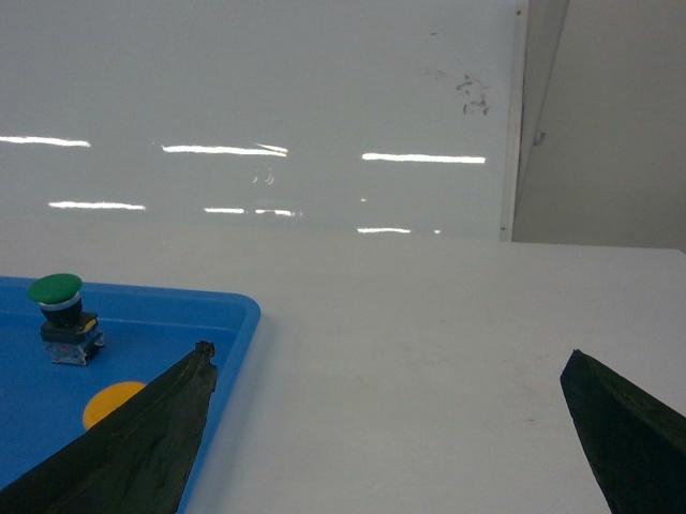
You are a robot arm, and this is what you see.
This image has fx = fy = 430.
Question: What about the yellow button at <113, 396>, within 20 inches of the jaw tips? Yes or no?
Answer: yes

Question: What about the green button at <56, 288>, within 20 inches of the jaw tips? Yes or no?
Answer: yes

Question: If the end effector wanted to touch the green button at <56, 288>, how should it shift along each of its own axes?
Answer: left 9.8 inches, down 4.6 inches, forward 8.1 inches

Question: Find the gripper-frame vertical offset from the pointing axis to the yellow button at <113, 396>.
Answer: down 4.9 inches

